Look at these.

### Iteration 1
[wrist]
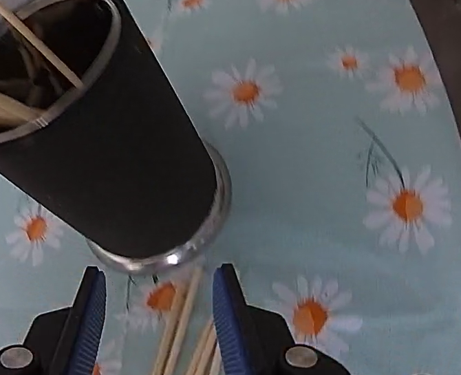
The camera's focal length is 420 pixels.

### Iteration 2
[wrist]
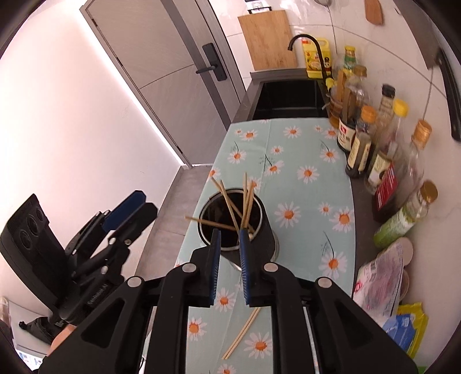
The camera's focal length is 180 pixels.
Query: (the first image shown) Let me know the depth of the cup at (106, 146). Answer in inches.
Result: 7.2
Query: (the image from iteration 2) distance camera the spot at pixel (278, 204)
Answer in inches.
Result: 16.6

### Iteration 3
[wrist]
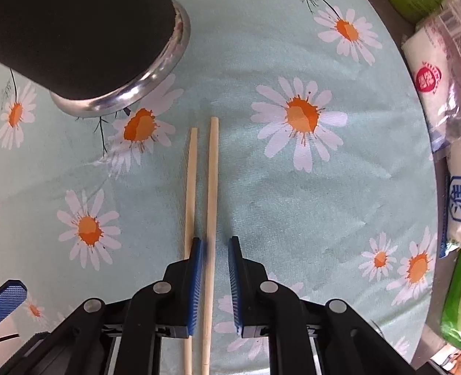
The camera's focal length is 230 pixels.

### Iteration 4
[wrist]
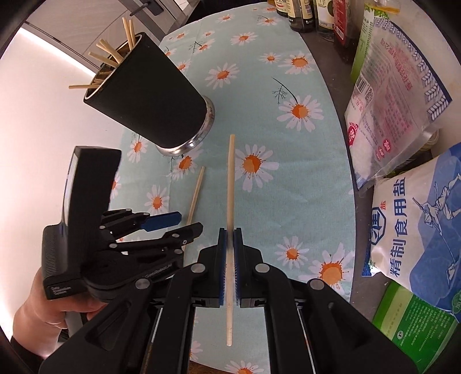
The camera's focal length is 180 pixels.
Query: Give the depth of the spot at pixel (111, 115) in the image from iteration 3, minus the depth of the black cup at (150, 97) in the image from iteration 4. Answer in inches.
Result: -1.3
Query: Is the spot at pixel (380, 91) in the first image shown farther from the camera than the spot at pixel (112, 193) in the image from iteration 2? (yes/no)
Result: No.

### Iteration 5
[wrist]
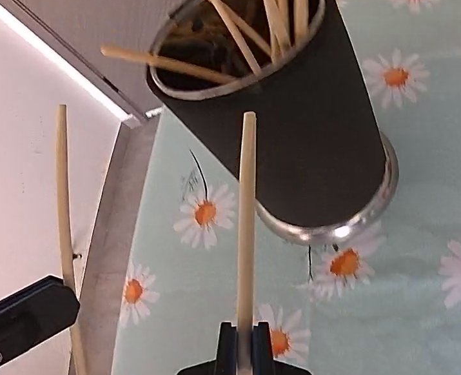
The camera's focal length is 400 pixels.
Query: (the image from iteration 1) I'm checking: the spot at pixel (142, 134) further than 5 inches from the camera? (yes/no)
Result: Yes.
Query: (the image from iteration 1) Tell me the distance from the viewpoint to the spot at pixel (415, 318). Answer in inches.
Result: 9.2
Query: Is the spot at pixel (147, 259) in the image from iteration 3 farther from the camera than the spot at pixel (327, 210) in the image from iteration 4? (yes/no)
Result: No.
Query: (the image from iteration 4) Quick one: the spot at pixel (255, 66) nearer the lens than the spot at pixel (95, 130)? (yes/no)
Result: Yes.
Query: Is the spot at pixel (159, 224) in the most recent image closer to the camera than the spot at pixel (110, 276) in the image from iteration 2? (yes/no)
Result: No.
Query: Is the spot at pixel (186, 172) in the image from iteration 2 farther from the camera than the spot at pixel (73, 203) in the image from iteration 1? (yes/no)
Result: Yes.
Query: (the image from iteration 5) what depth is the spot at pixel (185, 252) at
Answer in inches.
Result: 13.4
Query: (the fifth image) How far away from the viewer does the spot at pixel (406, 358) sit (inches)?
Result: 8.6
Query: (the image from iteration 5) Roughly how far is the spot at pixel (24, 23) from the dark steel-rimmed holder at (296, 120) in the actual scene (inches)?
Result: 62.5
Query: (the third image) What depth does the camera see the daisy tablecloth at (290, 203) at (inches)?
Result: 5.1
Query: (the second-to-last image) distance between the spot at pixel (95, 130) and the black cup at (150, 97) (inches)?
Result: 57.5
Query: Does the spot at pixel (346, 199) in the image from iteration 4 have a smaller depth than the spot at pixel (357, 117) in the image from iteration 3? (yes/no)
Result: No.
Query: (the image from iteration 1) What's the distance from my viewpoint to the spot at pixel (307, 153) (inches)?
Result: 12.0
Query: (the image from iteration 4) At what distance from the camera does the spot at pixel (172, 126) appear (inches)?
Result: 8.3
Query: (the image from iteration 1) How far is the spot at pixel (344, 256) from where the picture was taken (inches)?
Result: 10.4
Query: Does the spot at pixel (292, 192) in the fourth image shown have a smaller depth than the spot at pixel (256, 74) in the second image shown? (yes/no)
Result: Yes.
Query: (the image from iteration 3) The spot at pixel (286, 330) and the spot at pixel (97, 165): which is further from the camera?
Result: spot at pixel (97, 165)
